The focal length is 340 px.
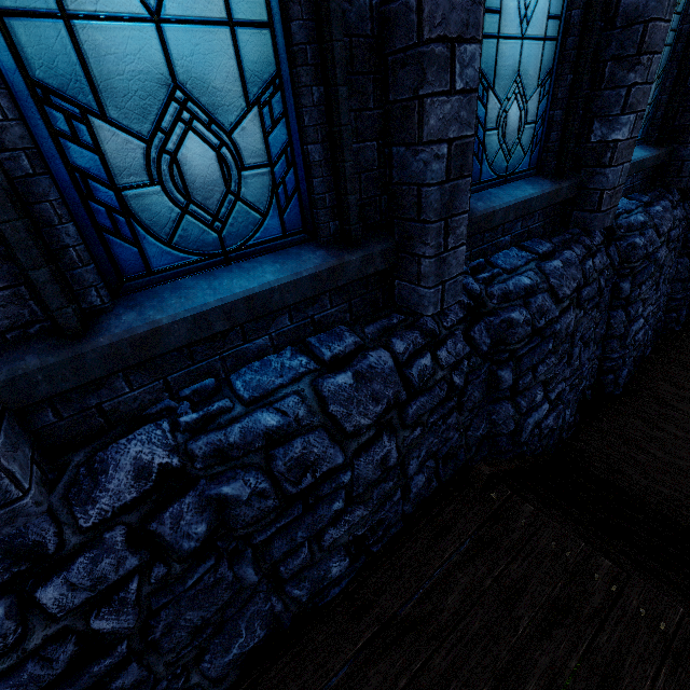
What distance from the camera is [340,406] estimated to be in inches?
94.7

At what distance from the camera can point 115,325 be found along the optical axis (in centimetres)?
176

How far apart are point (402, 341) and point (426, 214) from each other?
0.98 meters

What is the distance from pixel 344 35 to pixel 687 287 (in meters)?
8.43

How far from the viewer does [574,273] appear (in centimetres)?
391

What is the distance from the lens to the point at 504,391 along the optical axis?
12.3ft

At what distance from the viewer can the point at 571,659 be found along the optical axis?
228 centimetres

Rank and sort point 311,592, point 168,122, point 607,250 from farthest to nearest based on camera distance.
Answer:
point 607,250, point 311,592, point 168,122

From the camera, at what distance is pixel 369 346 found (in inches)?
107

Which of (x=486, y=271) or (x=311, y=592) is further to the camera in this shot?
(x=486, y=271)

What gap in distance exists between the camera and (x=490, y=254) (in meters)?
3.74

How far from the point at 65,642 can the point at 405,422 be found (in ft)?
7.51

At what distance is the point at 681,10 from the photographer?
4453mm

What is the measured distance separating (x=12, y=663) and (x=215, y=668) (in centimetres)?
114

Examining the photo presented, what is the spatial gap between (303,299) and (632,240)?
5.05 meters

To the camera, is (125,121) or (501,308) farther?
(501,308)

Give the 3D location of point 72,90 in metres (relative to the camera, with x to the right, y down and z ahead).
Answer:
(-1.18, -1.10, 1.49)

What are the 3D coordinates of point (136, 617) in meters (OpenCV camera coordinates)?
(-1.11, 1.44, 1.83)

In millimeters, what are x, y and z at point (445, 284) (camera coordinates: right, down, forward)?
(803, -485, 2748)

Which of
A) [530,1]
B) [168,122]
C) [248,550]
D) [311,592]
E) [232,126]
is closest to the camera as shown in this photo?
[168,122]

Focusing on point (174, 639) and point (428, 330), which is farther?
point (428, 330)

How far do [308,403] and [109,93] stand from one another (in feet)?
6.27

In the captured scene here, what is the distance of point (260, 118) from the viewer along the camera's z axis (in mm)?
1971
